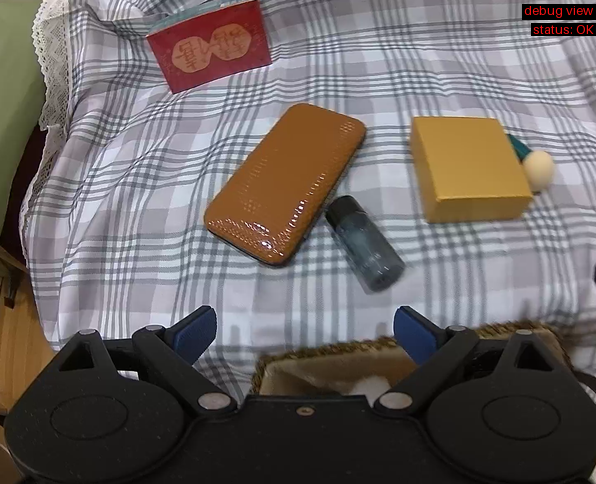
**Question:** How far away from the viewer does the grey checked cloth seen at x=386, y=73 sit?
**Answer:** Approximately 30.4 cm.

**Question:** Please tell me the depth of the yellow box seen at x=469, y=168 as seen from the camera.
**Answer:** Approximately 19.6 cm.

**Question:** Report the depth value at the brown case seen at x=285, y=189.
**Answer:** Approximately 23.0 cm.

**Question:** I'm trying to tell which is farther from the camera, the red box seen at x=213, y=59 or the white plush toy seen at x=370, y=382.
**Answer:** The red box.

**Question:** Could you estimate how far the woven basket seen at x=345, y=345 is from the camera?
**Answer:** Approximately 19.0 cm.

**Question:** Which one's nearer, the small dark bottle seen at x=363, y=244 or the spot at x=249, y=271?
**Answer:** The small dark bottle seen at x=363, y=244.

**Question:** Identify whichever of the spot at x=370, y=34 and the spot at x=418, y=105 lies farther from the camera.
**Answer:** The spot at x=370, y=34.

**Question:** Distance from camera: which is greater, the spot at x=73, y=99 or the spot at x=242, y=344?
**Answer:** The spot at x=73, y=99.

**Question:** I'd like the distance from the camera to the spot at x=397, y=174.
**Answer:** Approximately 23.9 cm.

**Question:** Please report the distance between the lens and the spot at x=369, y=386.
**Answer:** Approximately 18.5 cm.

